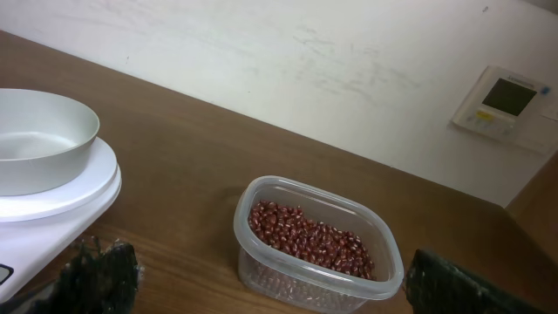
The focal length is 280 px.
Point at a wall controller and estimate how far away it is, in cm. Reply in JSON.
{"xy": [508, 109], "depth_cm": 55.3}
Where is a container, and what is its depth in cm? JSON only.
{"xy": [49, 125], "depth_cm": 29.3}
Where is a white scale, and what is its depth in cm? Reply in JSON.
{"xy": [45, 217], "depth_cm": 23.9}
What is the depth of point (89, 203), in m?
0.265
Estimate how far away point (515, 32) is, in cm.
50.0
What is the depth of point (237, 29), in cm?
54.5
